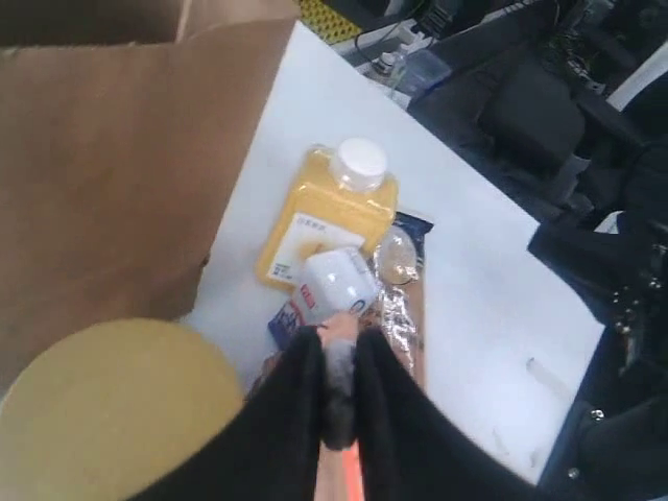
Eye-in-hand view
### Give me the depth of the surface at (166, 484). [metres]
Around 0.062m

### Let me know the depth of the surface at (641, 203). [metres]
Around 1.025m

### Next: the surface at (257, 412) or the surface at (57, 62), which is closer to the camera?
The surface at (257, 412)

